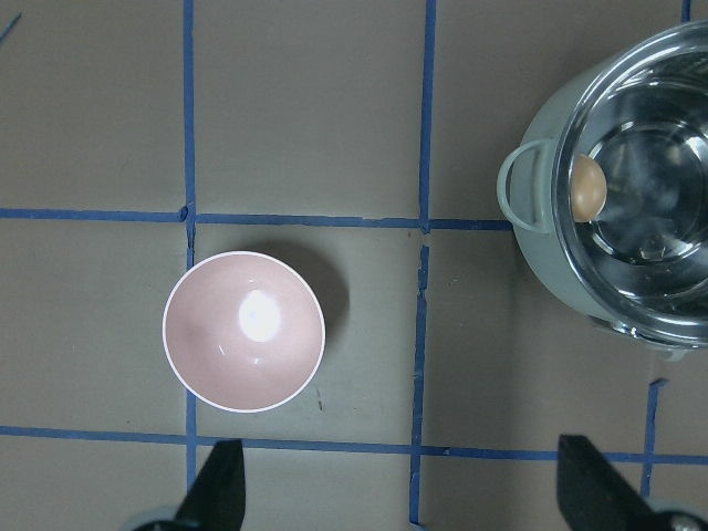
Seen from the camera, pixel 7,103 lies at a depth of 0.52 metres.
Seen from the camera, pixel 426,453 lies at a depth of 0.54 metres.
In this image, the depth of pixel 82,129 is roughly 0.52 metres.
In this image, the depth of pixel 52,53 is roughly 0.52 metres.
